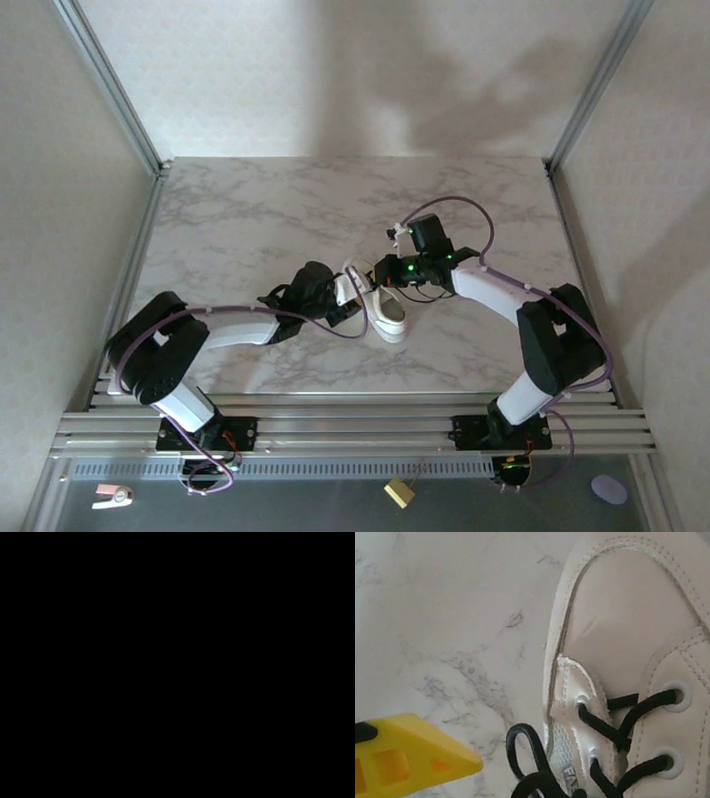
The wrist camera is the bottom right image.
Give me the depth of the point at (522,633). Report lengths in m.
Answer: 0.230
Which one is more distant from the lens: the point at (582,661) or the point at (469,576)?
Answer: point at (469,576)
Please give distance of the point at (557,578) from the point at (367,773). Report lengths in m.
Answer: 0.137
